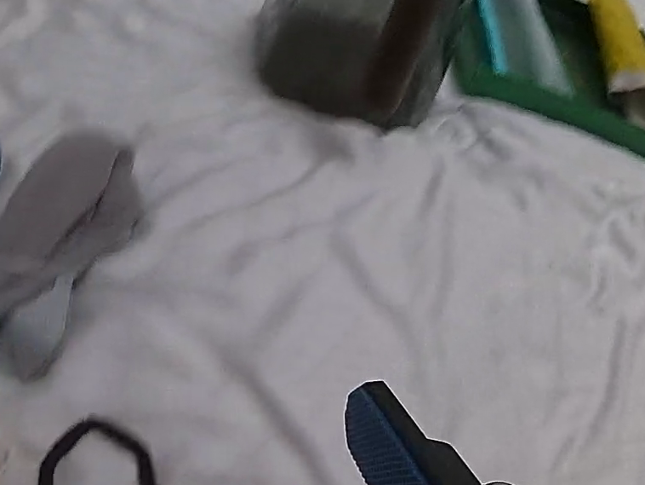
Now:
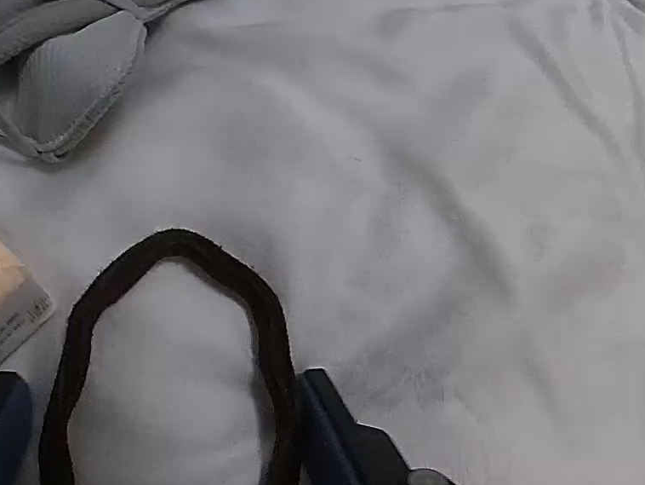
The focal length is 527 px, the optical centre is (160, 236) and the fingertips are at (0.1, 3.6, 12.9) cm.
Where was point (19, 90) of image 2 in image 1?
[2, 338]
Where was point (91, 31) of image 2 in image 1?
[41, 301]
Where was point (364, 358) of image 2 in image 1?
[199, 482]
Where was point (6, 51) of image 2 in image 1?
out of view
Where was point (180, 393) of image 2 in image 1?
out of view
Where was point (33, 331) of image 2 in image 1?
[18, 475]
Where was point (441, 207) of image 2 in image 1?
[252, 391]
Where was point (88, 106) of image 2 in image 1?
[43, 354]
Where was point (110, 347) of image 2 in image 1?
[63, 480]
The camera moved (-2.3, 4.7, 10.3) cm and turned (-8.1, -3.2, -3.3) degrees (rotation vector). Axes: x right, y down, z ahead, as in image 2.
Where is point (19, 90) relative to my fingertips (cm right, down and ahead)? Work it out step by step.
In image 1: (2, 338)
Lens distortion: too large to triangulate
Depth ≈ 13.2 cm
Right of the camera ≈ -3.7 cm
Down from the camera ≈ -3.9 cm
Offset = (right, down, depth) − fingertips = (-3.7, -3.9, 13.2) − (0.1, 3.6, 12.9) = (-3.8, -7.5, 0.3) cm
Would closing now pinch that exact spot? no
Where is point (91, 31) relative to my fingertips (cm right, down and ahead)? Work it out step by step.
In image 1: (41, 301)
Lens distortion: too large to triangulate
Depth ≈ 12.9 cm
Right of the camera ≈ -1.8 cm
Down from the camera ≈ -5.3 cm
Offset = (right, down, depth) − fingertips = (-1.8, -5.3, 12.9) − (0.1, 3.6, 12.9) = (-1.9, -8.9, 0.0) cm
Would closing now pinch that exact spot? no
